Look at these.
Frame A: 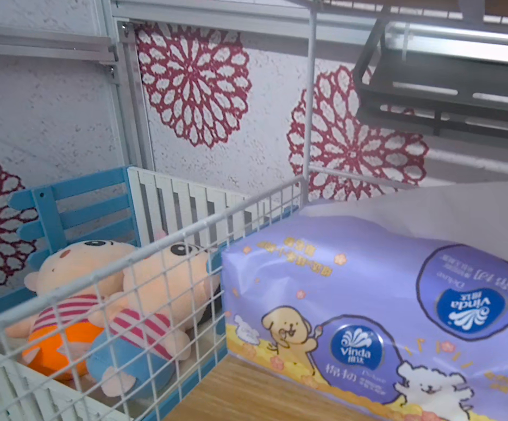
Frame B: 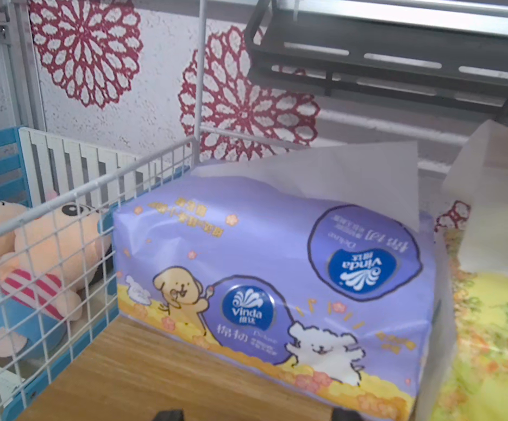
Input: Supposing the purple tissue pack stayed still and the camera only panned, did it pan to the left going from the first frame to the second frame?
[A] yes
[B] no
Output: B
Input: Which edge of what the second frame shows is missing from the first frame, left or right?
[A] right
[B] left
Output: A
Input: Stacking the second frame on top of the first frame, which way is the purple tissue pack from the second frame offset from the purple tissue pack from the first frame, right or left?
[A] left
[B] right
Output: A
